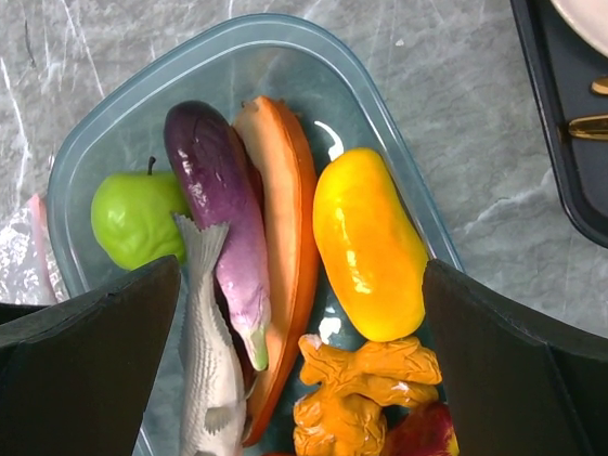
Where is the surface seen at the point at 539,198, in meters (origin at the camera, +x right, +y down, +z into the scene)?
(0.143, -0.018, 0.255)

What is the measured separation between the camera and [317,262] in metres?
0.29

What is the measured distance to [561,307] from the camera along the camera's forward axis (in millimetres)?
258

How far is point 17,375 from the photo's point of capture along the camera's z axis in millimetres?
72

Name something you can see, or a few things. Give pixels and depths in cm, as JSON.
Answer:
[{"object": "teal tray", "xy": [273, 33], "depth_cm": 22.2}, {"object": "food", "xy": [364, 243], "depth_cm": 24.6}]

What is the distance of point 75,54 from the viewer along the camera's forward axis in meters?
0.38

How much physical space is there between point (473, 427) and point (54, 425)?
91mm

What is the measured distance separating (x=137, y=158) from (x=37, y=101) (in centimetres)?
13.1

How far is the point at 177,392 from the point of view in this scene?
1.261 ft

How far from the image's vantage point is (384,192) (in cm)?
24.7

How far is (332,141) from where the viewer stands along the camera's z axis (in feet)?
0.98

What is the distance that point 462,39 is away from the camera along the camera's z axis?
0.847 ft

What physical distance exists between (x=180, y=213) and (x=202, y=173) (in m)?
0.04

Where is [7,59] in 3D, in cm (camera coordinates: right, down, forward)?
(-29.0, -16.5, 41.1)

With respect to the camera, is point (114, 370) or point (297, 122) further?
point (297, 122)

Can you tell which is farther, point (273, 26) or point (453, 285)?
point (273, 26)

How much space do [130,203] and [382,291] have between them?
6.59 inches

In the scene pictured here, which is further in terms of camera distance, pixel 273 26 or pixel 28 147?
pixel 28 147
